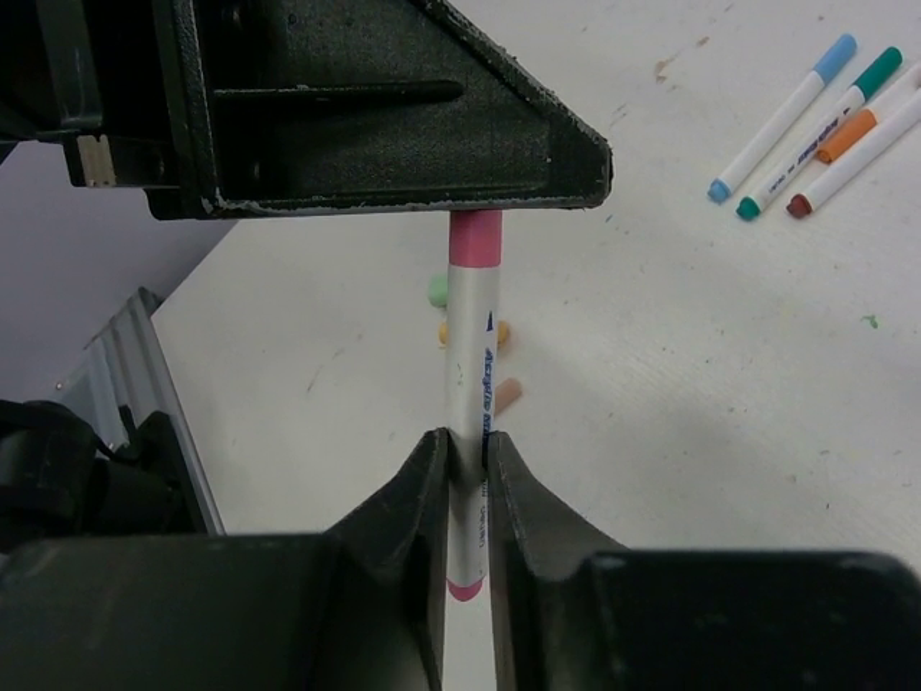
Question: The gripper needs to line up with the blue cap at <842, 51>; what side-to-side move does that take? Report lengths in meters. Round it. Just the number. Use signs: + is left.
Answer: -0.22

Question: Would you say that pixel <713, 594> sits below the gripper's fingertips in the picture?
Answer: yes

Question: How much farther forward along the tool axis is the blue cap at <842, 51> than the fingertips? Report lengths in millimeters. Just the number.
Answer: 264

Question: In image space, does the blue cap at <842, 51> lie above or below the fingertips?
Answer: above

